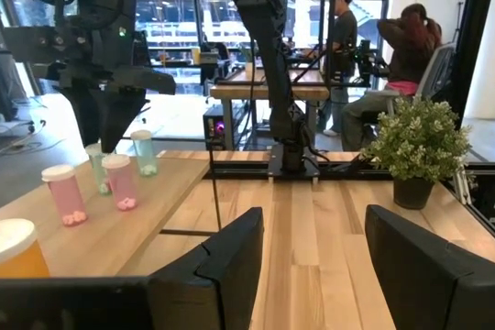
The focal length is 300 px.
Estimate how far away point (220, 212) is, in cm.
60.5
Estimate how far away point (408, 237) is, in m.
0.078
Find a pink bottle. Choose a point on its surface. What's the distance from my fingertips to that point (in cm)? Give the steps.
Where the fingertips would meet: at (313, 219), depth ≈ 11.0 cm
Pink bottle: at (58, 175), depth ≈ 28.8 cm
Ahead = object depth - fingertip depth = 28.8 - 11.0 = 17.8 cm
Right of the fingertips ≈ -23.4 cm
Down from the fingertips ≈ -1.2 cm
Distance = sqrt(ahead^2 + right^2 + down^2) = sqrt(17.8^2 + (-23.4)^2 + (-1.2)^2) = 29.4 cm
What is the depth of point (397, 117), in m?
0.559
